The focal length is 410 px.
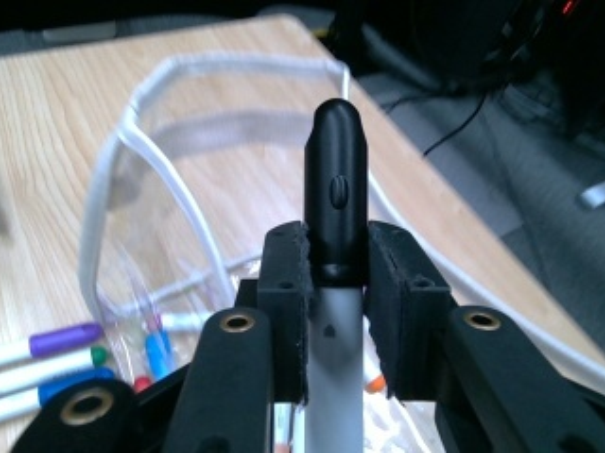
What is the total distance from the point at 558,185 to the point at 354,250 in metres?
1.694

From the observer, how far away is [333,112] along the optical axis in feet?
0.367

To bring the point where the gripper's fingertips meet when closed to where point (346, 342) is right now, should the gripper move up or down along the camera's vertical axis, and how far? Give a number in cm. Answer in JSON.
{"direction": "down", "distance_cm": 2.0}

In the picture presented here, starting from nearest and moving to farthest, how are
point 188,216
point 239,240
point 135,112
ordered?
point 188,216 → point 135,112 → point 239,240

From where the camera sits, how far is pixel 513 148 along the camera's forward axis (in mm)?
1586

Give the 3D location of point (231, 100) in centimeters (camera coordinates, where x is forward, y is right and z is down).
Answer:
(50.0, -8.6, -15.3)

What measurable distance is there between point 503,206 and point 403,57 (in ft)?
2.482

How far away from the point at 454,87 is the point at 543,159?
17.91 inches

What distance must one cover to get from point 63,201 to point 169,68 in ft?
0.745

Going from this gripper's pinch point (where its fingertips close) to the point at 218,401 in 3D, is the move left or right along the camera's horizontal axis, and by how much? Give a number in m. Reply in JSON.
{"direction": "left", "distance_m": 0.019}

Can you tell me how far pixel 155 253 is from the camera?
1.212ft

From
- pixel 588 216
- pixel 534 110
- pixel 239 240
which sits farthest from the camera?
pixel 534 110

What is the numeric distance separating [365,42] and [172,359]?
65.22 inches

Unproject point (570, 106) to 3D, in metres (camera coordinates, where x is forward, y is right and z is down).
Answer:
(1.660, 1.087, -0.488)

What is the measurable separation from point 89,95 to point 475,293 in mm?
469

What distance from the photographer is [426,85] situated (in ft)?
5.586

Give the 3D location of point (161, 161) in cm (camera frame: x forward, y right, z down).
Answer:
(17.4, -6.0, -2.8)

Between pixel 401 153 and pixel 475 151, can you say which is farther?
pixel 475 151

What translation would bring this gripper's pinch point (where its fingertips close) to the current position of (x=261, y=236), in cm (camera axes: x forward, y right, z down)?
(28.6, -4.8, 0.4)

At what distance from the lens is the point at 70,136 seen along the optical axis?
1.398 ft

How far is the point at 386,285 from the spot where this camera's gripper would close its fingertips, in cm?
3.2

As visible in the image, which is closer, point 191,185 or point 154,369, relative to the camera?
point 154,369

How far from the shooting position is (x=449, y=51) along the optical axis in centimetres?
156.6

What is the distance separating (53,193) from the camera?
386 millimetres

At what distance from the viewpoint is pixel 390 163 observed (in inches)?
19.28

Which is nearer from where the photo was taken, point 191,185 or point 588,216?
point 191,185

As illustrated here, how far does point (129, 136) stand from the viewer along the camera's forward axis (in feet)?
0.583
